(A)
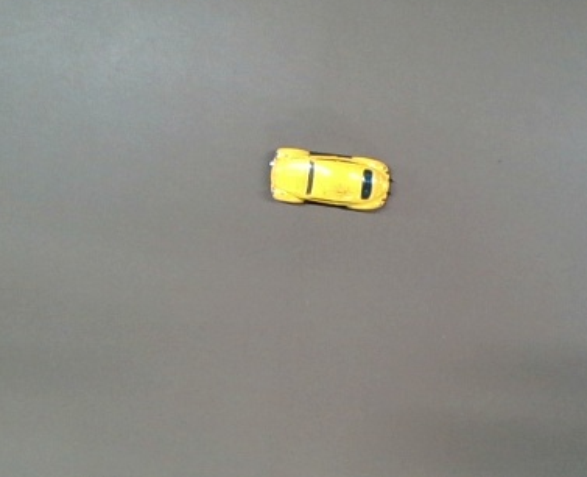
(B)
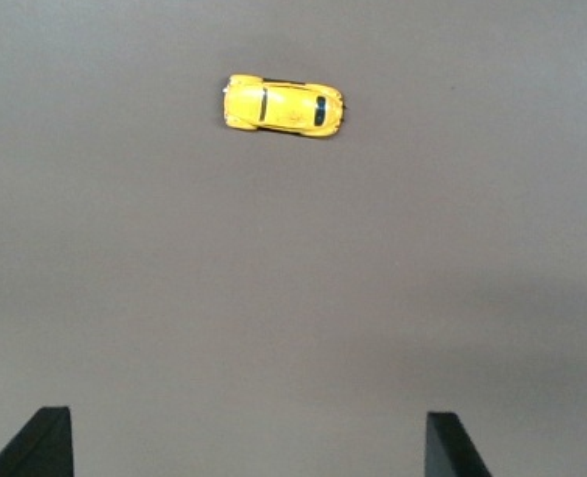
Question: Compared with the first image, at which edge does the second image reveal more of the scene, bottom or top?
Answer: bottom

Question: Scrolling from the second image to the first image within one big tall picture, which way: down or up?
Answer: up

